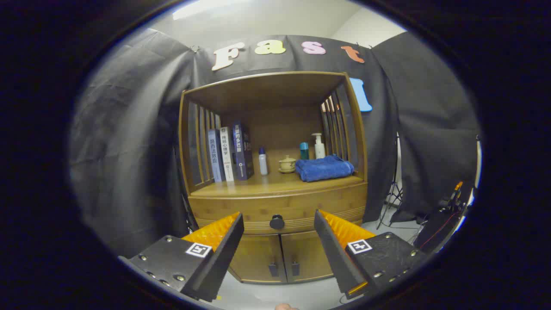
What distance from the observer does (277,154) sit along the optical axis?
71.0cm

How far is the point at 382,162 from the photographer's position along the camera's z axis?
804mm

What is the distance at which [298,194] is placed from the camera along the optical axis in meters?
0.348

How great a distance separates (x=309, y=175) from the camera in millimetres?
417

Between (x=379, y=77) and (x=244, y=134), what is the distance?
1.231m

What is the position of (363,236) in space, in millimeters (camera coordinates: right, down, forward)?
(63, 64, 76)

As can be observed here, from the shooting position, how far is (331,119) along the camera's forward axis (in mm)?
566

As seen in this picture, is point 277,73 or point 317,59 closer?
point 277,73

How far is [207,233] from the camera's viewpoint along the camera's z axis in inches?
3.42

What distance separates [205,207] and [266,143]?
0.467m

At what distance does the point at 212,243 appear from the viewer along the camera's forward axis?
0.246 ft

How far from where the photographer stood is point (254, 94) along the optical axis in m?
0.480

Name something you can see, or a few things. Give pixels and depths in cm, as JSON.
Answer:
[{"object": "drawer knob", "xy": [276, 222], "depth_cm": 31.7}]

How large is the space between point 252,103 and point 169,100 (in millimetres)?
533

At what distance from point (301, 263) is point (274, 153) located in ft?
1.928

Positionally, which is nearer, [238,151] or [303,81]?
[303,81]

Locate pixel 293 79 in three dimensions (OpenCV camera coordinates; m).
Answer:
(0.050, -0.301, 0.382)

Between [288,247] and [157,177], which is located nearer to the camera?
[288,247]
